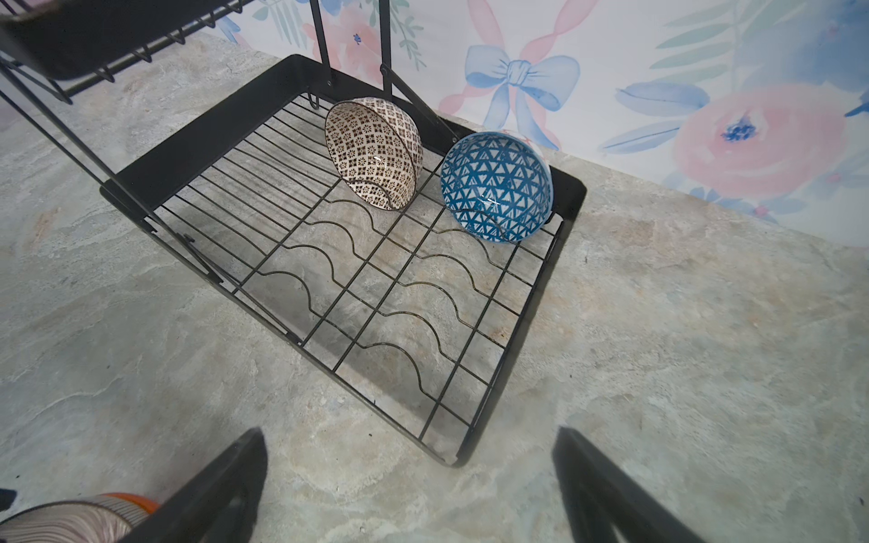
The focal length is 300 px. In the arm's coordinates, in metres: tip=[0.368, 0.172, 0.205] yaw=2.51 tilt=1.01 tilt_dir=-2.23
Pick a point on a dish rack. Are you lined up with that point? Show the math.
Dish rack: pixel (571, 197)
Spot straight below the gripper: (400, 457)
Offset right in the picture ≈ 0.180 m
Offset up in the picture ≈ 0.222 m
Picture right, in the arm's axes = (cos(yaw), sin(yaw)) = (cos(2.51), sin(2.51)) = (-0.807, 0.590)
Picture up, in the arm's axes = (-sin(yaw), cos(yaw)) = (-0.590, -0.807)
Move = offset right × picture right + offset up × picture up = 0.180 × (-0.807, 0.590) + 0.222 × (-0.590, -0.807) = (-0.276, -0.073) m
Goal = tip + move = (0.368, 0.172) + (-0.276, -0.073) = (0.092, 0.099) m
Distance to move = √((-0.276)² + (-0.073)²) = 0.285 m
Lined up (within 0.02 m)? 0.285 ≥ 0.02, so no
